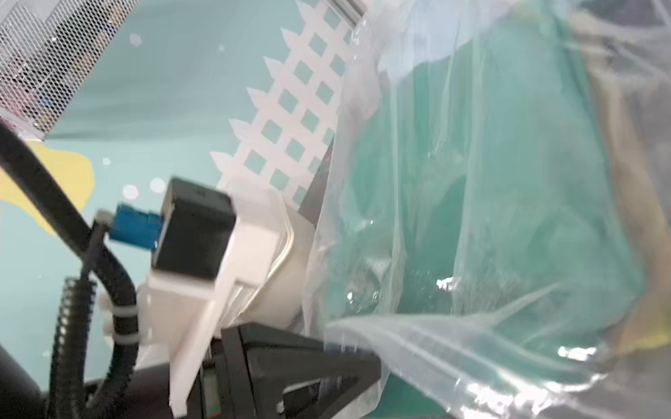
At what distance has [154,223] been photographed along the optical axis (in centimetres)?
19.5

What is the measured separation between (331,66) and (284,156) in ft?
0.626

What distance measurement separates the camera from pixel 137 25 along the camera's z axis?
0.725m

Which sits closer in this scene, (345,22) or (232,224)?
(232,224)

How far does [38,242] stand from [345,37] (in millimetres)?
594

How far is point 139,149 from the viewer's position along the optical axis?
0.716 m

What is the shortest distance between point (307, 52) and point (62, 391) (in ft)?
2.472

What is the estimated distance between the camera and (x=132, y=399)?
0.218 meters

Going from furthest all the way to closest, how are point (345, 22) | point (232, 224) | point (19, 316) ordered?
point (345, 22)
point (19, 316)
point (232, 224)

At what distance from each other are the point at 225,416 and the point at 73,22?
0.496 metres

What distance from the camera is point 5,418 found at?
0.176 meters

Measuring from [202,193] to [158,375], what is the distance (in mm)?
92

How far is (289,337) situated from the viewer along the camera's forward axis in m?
0.250

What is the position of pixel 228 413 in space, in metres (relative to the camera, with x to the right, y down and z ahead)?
(-0.049, 0.088, 0.208)

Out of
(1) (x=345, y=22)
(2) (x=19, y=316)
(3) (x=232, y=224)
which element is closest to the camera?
(3) (x=232, y=224)

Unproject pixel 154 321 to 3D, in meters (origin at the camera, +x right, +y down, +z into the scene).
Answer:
(-0.078, 0.048, 0.209)

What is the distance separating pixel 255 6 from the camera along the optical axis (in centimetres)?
81.7

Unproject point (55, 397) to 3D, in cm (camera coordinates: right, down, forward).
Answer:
(-10.9, 7.1, 18.9)

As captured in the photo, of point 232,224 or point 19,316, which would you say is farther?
point 19,316

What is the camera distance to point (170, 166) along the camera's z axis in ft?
2.414

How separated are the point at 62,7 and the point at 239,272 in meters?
0.477

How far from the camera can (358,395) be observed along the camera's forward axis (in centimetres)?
25.8
